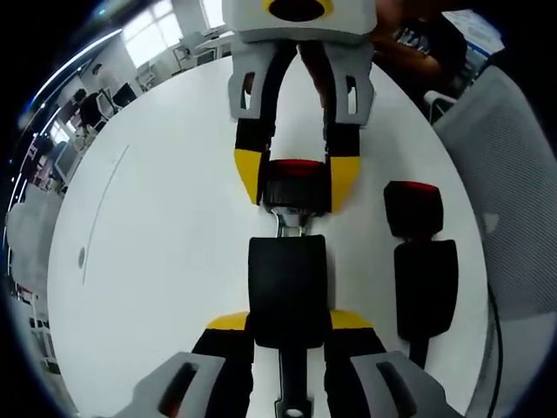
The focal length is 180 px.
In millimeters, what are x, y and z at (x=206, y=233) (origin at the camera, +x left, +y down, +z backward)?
(73, 11, -160)

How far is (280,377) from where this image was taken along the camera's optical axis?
0.327 ft

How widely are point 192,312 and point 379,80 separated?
0.468 m

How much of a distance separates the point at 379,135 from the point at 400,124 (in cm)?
5.8

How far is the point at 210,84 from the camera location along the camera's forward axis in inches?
11.66

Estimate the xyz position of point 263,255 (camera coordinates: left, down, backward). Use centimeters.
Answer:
(1.4, 2.1, -11.4)

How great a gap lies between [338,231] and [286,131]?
0.133 metres

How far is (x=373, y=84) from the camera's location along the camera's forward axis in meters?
0.244

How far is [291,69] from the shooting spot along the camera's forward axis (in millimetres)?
284

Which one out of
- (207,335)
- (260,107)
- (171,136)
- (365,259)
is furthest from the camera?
(171,136)

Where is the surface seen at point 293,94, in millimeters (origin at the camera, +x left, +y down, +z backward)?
(-12, -196, -236)

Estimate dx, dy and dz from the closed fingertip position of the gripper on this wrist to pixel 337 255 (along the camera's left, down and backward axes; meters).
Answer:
(-0.037, -0.031, -0.027)

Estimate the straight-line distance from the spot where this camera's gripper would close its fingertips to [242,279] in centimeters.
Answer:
4.8

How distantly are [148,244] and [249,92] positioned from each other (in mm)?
180

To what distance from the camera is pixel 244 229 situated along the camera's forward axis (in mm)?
158

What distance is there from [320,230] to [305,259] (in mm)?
46

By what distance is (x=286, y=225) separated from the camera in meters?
0.143

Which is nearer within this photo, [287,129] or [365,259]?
[365,259]

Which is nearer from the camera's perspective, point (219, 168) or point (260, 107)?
point (260, 107)

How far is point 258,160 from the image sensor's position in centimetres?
12.5

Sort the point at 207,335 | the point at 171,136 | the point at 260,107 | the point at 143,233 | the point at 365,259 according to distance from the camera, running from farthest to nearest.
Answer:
the point at 171,136 > the point at 143,233 > the point at 365,259 > the point at 260,107 > the point at 207,335

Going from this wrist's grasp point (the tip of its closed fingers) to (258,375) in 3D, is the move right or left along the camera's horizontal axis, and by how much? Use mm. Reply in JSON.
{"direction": "left", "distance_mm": 25}

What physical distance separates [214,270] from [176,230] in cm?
6.3

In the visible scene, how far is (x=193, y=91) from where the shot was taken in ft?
0.970

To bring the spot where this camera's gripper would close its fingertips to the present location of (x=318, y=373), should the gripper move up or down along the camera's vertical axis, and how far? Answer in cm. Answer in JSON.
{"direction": "down", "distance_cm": 6.0}

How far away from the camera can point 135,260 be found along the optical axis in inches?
6.14

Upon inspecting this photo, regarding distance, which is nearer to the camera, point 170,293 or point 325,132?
point 325,132
